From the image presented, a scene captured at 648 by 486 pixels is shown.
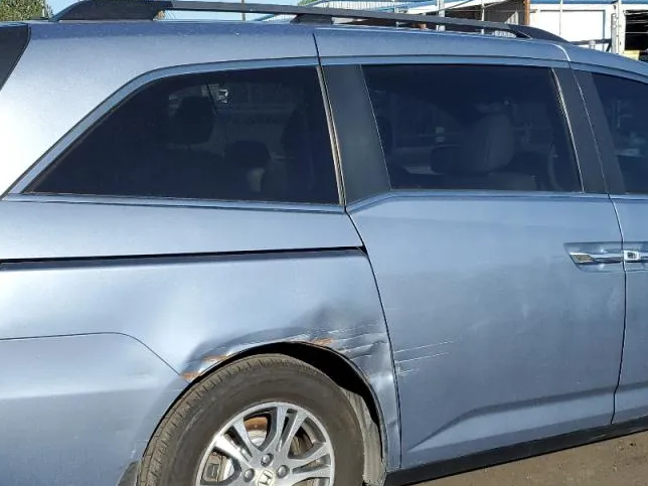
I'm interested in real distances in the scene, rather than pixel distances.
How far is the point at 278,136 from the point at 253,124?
96 mm

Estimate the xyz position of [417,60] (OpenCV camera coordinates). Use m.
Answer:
(0.34, -0.67, 3.92)

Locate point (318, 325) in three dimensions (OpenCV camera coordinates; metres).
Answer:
(-0.02, 0.27, 3.39)

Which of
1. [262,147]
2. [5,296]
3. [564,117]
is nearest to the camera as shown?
[5,296]

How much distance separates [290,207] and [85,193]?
2.27 feet

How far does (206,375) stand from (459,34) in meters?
1.81

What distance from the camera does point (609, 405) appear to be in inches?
164

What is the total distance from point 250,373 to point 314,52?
1157 millimetres

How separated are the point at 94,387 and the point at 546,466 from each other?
2411 millimetres

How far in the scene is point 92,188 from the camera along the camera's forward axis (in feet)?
10.2

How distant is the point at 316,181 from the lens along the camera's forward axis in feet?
11.7

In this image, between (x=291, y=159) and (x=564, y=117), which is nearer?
(x=291, y=159)

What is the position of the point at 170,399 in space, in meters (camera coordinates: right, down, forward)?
(-0.46, 0.47, 3.12)

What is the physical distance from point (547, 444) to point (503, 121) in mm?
1273

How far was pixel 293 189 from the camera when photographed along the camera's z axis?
11.5ft

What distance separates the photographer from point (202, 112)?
11.1ft

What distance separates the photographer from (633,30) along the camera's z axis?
1792 inches

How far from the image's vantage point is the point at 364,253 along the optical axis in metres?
3.52

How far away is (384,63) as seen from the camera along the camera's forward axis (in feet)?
12.5

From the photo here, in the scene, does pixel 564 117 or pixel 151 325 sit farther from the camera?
pixel 564 117

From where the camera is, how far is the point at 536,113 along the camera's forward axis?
4162mm

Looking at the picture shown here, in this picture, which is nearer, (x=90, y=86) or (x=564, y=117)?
(x=90, y=86)

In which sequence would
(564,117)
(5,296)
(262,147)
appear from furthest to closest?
(564,117), (262,147), (5,296)
